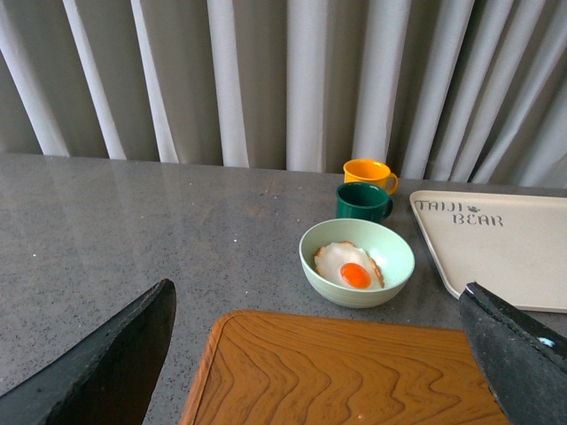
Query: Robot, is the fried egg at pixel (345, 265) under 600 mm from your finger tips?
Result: Yes.
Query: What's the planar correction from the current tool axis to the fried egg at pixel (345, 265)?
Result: Right 66 mm, down 188 mm.
